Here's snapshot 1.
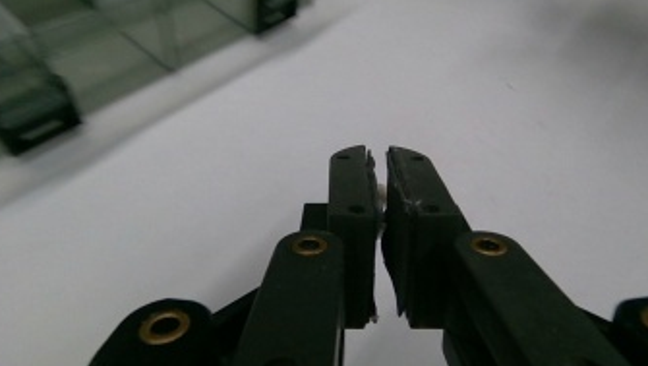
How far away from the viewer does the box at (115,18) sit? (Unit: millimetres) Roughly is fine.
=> 155
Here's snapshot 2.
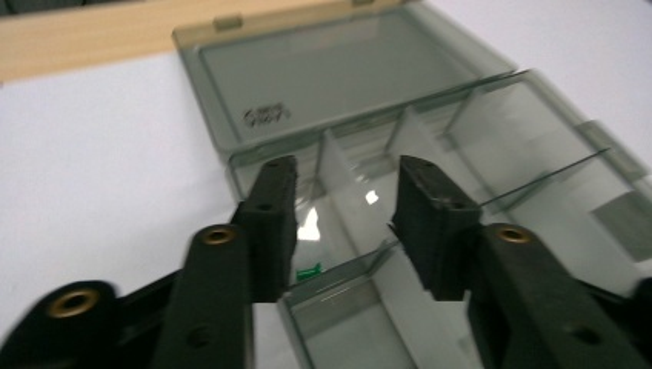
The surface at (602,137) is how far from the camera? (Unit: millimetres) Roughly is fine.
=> 189
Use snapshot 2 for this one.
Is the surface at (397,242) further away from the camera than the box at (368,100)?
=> no
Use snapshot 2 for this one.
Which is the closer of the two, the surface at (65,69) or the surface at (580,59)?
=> surface at (65,69)
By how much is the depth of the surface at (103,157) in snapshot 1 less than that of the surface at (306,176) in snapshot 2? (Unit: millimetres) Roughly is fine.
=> 27
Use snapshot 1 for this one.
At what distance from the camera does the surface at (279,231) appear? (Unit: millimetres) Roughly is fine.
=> 155
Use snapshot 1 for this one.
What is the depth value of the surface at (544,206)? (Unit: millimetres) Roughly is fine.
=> 175
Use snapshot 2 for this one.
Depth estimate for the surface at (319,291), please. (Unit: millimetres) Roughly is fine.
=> 157
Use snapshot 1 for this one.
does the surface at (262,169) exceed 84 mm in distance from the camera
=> yes
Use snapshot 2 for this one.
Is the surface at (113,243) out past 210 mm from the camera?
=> no
